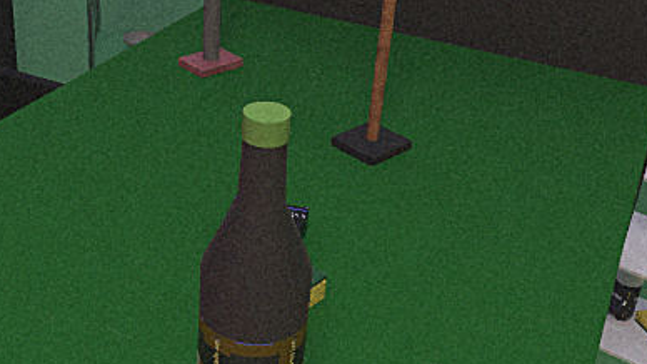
Q1. camera to the bottle at (252, 324) longer than camera to the point at (399, 45)? True or false?
A1. false

Q2. If I'm looking through this camera, how far away is the point at (259, 319)?
A2. 58.7 cm

Q3. Would the point at (279, 262) be more than 100 cm from the camera in this shot? True or false?
A3. false

Q4. How long would a straight line from the point at (279, 262) to the bottle at (252, 324) be?
A4. 4.5 cm

Q5. Roughly how far is the point at (534, 122) from the point at (104, 242) in the actual scene?
A5. 64.6 cm

